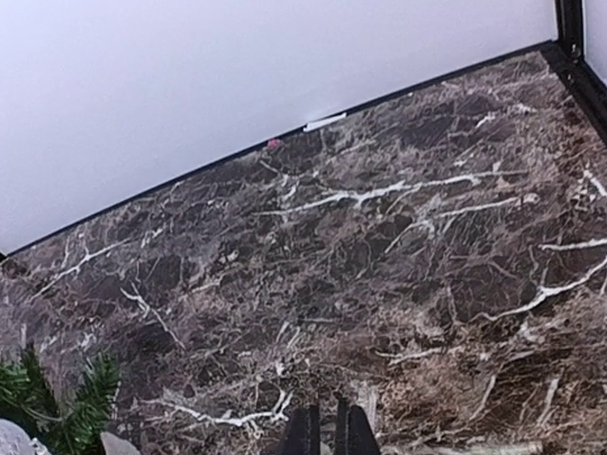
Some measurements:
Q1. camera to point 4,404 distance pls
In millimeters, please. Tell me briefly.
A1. Looking through the camera, point 4,404 is about 294 mm away.

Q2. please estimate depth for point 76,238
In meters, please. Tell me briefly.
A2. The camera is separated from point 76,238 by 0.736 m.

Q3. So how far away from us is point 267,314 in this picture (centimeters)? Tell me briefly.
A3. The z-distance from the camera to point 267,314 is 47.7 cm.

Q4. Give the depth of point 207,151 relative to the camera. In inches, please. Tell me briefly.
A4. Point 207,151 is at a depth of 26.9 in.

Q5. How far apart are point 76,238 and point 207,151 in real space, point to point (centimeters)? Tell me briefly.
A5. As the crow flies, point 76,238 to point 207,151 is 29.8 cm.

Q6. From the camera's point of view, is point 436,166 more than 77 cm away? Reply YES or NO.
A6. NO.

